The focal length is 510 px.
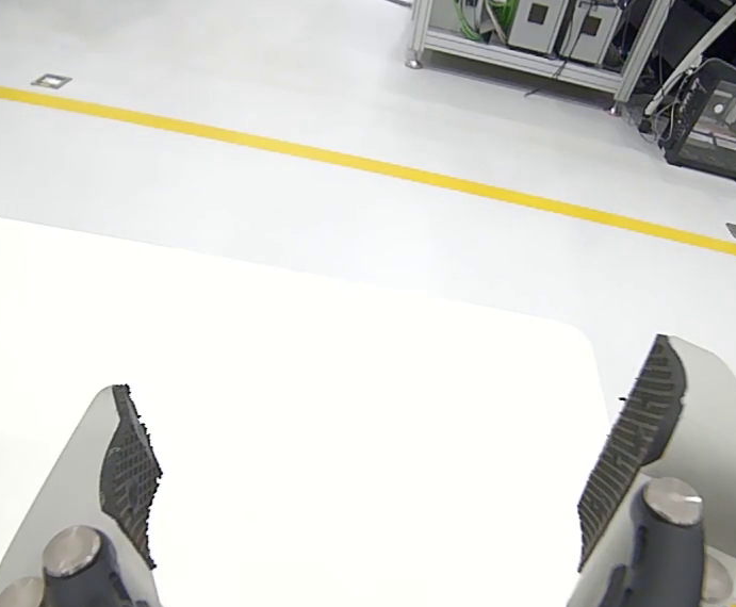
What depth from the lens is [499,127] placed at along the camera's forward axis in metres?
2.314

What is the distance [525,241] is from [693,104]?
1220 mm

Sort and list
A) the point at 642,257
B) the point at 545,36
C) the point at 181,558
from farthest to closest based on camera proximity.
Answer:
the point at 545,36 → the point at 642,257 → the point at 181,558

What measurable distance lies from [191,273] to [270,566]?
0.894ft

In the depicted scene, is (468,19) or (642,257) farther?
(468,19)

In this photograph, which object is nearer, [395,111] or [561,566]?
[561,566]

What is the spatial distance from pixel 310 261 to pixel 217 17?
2011 mm

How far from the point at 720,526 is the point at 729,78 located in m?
2.662

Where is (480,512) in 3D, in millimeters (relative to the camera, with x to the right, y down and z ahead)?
(73, 141, 328)

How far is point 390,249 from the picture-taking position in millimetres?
1607

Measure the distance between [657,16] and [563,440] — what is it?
8.842 ft

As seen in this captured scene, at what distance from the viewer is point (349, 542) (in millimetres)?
308

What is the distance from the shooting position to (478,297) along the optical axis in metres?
1.484

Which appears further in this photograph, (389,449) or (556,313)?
(556,313)

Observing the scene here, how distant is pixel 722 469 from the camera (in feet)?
0.268

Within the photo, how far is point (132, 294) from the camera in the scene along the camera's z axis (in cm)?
44.9

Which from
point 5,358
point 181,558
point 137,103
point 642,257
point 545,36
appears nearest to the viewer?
point 181,558

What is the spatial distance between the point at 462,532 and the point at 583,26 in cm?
274.8

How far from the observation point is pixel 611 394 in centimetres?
126.1

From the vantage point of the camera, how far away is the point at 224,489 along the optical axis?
0.328 metres

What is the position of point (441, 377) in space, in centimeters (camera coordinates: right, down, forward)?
(5.6, 6.1, 41.2)

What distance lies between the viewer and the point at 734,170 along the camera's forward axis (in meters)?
2.271

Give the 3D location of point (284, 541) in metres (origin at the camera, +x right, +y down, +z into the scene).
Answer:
(-0.053, 0.146, 0.306)
